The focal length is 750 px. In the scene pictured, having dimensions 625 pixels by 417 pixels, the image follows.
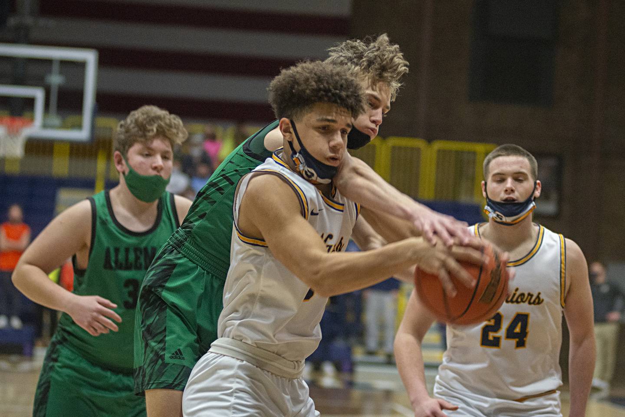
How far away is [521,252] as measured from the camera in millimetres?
3607

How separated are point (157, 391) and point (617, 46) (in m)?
17.9

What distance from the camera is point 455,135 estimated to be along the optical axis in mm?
17828

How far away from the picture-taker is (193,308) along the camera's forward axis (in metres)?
2.82

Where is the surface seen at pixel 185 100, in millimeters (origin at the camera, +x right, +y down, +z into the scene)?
(-2927, -2474, 17172)

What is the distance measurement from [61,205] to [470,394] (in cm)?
1243

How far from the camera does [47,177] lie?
15.0 m

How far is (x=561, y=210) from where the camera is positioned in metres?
17.8

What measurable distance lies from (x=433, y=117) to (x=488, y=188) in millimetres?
14491

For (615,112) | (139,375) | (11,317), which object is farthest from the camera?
(615,112)

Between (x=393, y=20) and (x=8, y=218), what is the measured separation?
32.2ft

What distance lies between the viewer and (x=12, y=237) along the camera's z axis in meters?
12.0

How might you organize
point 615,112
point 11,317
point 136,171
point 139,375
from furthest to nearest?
point 615,112 > point 11,317 > point 136,171 > point 139,375

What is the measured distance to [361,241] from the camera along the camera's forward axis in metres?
3.22

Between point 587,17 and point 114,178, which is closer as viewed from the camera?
point 114,178

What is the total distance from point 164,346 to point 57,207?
41.1 ft

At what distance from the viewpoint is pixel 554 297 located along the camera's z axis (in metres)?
3.49

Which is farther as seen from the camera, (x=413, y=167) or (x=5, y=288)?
(x=413, y=167)

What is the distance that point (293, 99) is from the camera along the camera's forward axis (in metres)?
2.45

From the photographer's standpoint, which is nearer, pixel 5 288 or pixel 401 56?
pixel 401 56

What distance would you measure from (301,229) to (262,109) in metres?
15.2

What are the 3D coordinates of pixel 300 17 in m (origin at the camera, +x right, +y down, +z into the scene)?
(-0.29, -4.49, 17.58)

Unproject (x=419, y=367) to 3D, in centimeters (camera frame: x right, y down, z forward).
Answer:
(49, 73, 342)
